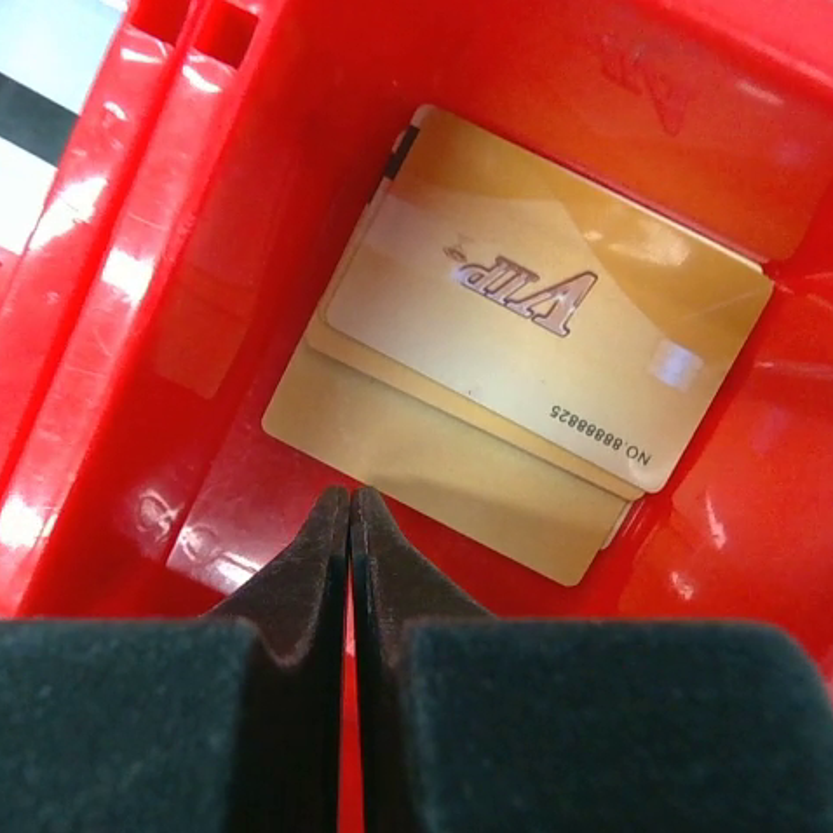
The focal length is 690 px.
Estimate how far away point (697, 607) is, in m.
0.133
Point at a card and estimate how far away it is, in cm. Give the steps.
Position in the image: (504, 277)
Opposite edges: (373, 209), (717, 387)
Size in pixels = √((717 - 373)² + (387 - 209)²) = 387 px
Actual size ≈ 8.6 cm
Depth = focal length × actual size / size in pixels = 690 × 8.6 / 387 = 15.3 cm
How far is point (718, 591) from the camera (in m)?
0.130
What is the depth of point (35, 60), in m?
0.149
